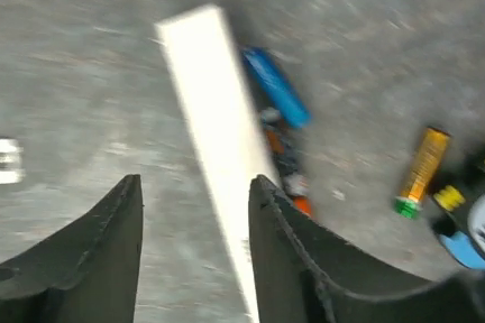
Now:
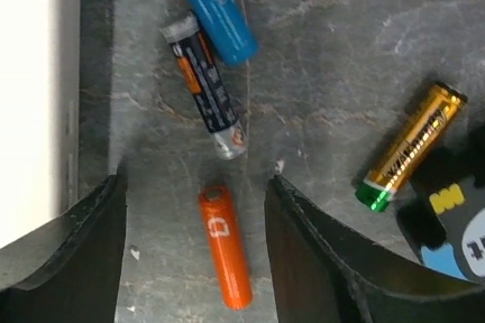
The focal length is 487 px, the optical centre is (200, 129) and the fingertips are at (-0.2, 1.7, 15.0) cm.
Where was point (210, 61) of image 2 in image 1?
[283, 131]
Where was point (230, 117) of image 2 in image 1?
[295, 165]
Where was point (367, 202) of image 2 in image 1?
[402, 212]
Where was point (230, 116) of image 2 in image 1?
[295, 165]
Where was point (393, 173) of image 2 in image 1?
[411, 187]
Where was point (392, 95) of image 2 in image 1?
[404, 141]
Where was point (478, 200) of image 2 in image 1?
[472, 197]
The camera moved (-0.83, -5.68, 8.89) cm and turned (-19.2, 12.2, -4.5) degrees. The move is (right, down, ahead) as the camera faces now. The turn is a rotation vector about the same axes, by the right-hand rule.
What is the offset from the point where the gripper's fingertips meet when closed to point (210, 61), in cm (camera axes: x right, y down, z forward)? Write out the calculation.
Same point in image 1: (283, 131)
Lens distortion: small
Without the rotation = (283, 131) rotated by (19.2, -12.2, 4.5) degrees = (186, -35)
Parallax in y = -35 - 61 = -96 px
Pixels from centre = -35 - 129 = -164 px
Depth = (focal length × move down - pixels from centre × move ahead) / parallax = (487 × (-5.68) - (-164) × 8.89) / (-96) = (-2766.16 - (-1457.96)) / (-96) = -1308.2 / (-96) = 13.6 cm
Right of the camera = (x - centre x) × depth / focal length = (210 - 200) × 13.6 / 487 = 0.3 cm
Down from the camera = (y - centre y) × depth / focal length = (61 - 129) × 13.6 / 487 = -1.9 cm
Offset = (right, down, depth) - fingertips = (0.3, -1.9, 13.6) - (-0.2, 1.7, 15.0) = (0.5, -3.6, -1.4) cm
Is that point where the fingertips would close? no
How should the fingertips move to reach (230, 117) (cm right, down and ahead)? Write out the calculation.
Same point in image 1: (295, 165)
Lens distortion: small
Without the rotation = (295, 165) rotated by (19.2, -12.2, 4.5) degrees = (194, 3)
Parallax in y = 3 - 117 = -114 px
Pixels from centre = 3 - 129 = -126 px
Depth = (focal length × move down - pixels from centre × move ahead) / parallax = (487 × (-5.68) - (-126) × 8.89) / (-114) = (-2766.16 - (-1120.14)) / (-114) = -1646.02 / (-114) = 14.4 cm
Right of the camera = (x - centre x) × depth / focal length = (230 - 200) × 14.4 / 487 = 0.9 cm
Down from the camera = (y - centre y) × depth / focal length = (117 - 129) × 14.4 / 487 = -0.4 cm
Offset = (right, down, depth) - fingertips = (0.9, -0.4, 14.4) - (-0.2, 1.7, 15.0) = (1.1, -2.1, -0.6) cm
Is that point where the fingertips would close? maybe
